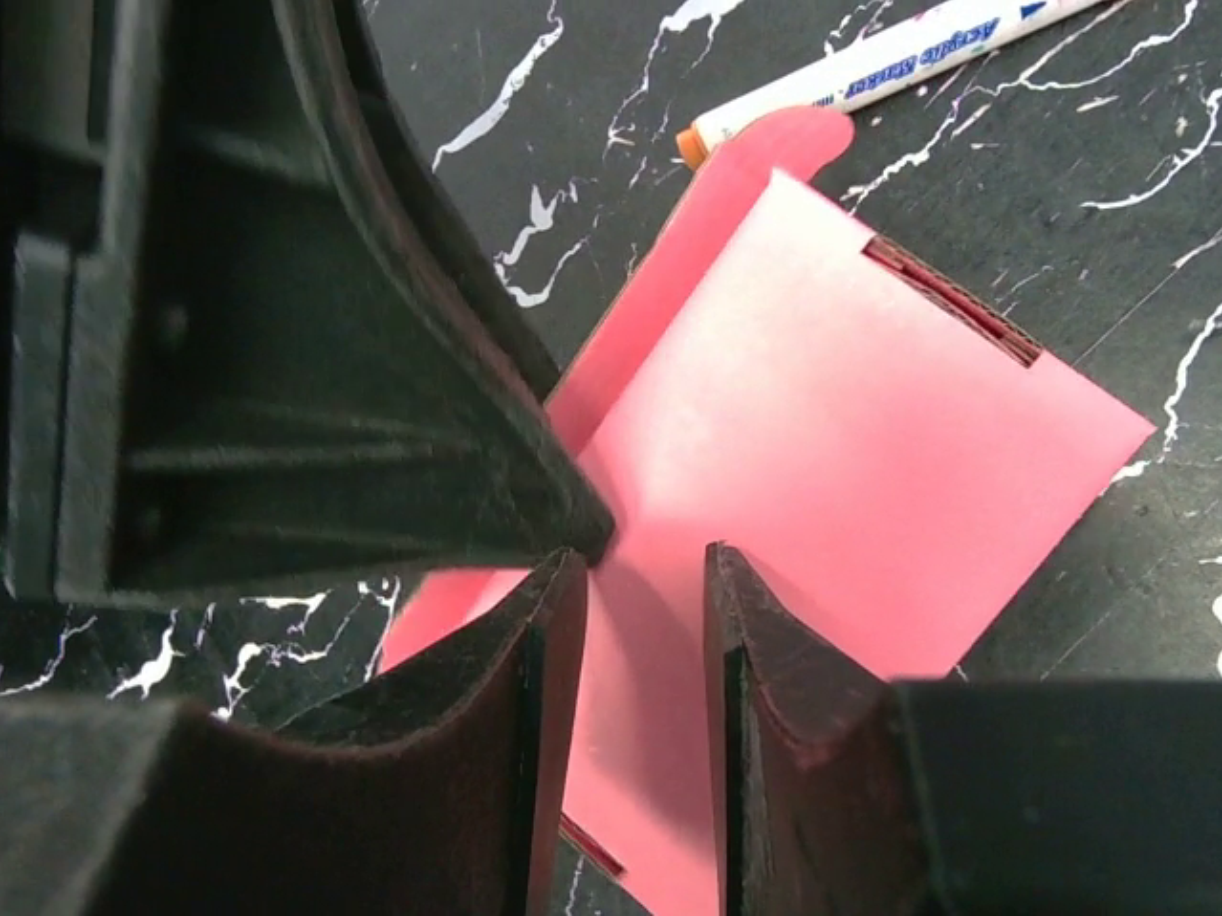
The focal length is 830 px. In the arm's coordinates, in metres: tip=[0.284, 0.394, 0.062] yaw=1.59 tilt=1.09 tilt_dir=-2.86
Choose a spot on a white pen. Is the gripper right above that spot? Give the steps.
White pen: pixel (915, 50)
Where the gripper would land: (655, 564)
Error right in the picture ≈ 0.049 m
Error up in the picture ≈ 0.107 m
Picture right, in the arm's axes = (cos(yaw), sin(yaw)) = (cos(1.59), sin(1.59)) = (-0.019, 1.000)
Picture up, in the arm's axes = (-sin(yaw), cos(yaw)) = (-1.000, -0.019)
Move = error right × picture right + error up × picture up = 0.049 × (-0.019, 1.000) + 0.107 × (-1.000, -0.019) = (-0.108, 0.047) m
Goal = tip + move = (0.284, 0.394) + (-0.108, 0.047) = (0.176, 0.441) m
Distance to move = √((-0.108)² + 0.047²) = 0.118 m
Lined up (within 0.02 m)? 0.118 ≥ 0.02, so no
